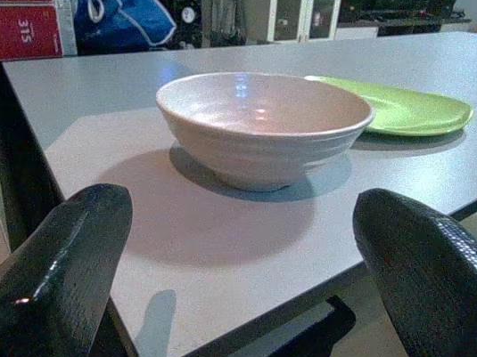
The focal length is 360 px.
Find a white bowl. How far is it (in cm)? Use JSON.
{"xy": [234, 134], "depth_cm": 21.4}
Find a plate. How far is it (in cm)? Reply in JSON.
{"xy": [406, 112], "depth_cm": 47.0}
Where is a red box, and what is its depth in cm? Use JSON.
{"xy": [12, 32], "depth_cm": 72.9}
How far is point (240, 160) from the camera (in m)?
0.23
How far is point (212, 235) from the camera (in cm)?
23.7
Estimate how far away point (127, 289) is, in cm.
19.3
